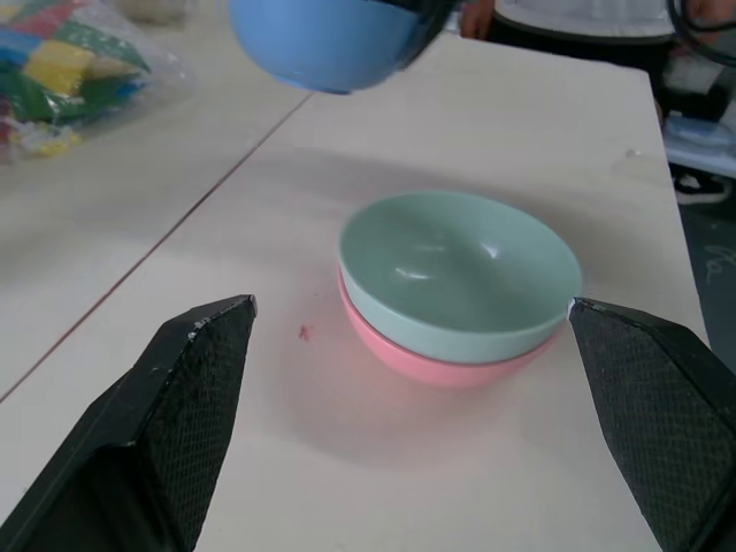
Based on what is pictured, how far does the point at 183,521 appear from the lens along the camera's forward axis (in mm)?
66

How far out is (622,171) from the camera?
0.44 metres

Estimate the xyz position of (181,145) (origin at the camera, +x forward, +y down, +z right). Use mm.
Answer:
(410, -120, -169)

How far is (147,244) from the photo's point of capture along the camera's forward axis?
321mm

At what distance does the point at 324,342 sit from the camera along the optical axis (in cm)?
27.4

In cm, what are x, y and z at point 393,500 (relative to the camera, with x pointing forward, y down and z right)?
(21.6, 10.7, 1.2)

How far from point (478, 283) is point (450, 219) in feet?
0.15

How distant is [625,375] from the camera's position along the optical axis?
0.08 meters

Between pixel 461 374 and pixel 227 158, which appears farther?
pixel 227 158

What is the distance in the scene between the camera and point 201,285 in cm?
29.9

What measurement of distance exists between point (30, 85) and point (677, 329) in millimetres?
464

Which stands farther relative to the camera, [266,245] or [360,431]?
[266,245]

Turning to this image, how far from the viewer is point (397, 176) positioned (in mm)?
401

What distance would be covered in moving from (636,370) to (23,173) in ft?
1.47

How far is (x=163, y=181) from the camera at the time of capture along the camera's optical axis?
1.222 ft

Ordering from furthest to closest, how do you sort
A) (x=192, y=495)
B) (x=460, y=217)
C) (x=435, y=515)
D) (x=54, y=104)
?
(x=54, y=104) → (x=460, y=217) → (x=435, y=515) → (x=192, y=495)

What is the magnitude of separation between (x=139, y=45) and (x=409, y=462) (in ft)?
1.44

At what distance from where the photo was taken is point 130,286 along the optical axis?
0.961 feet

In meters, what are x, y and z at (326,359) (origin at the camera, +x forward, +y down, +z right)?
(0.266, 0.048, -0.024)

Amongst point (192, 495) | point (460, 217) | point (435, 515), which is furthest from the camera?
point (460, 217)

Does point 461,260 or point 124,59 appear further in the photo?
point 124,59

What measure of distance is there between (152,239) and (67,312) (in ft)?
0.24

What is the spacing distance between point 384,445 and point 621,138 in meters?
0.43
